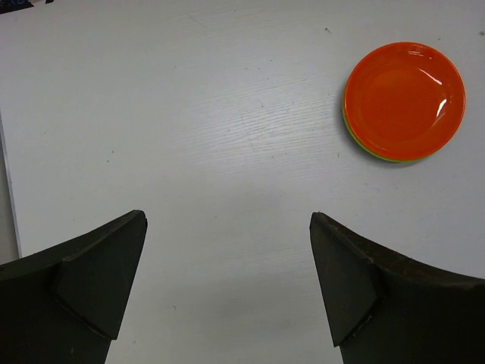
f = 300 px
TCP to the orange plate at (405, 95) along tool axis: 0.26m
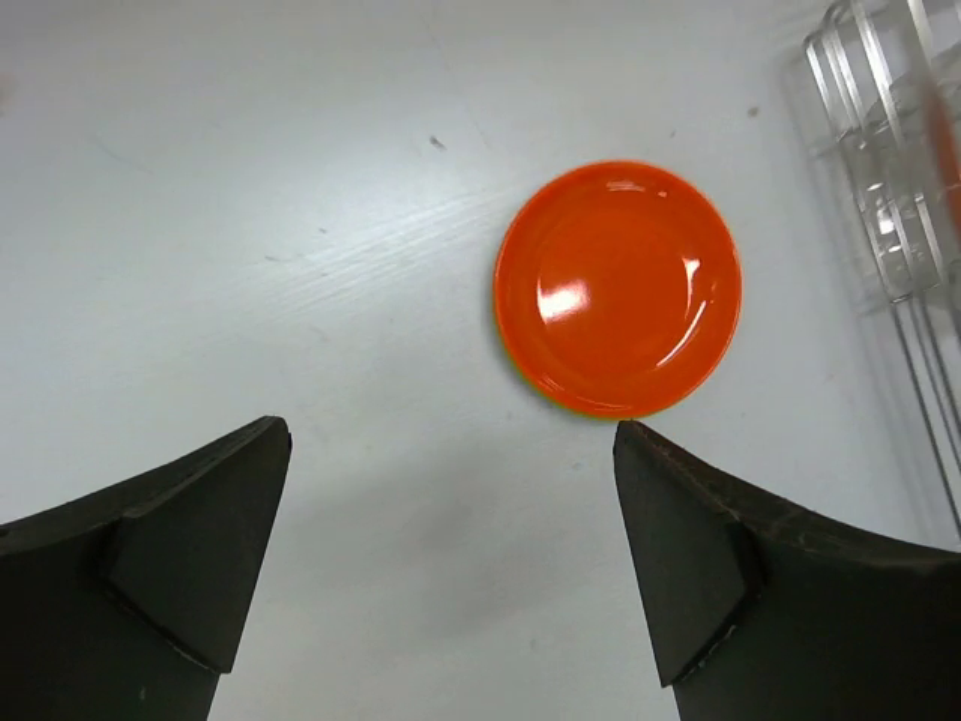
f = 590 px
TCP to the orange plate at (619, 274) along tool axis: 0.19m
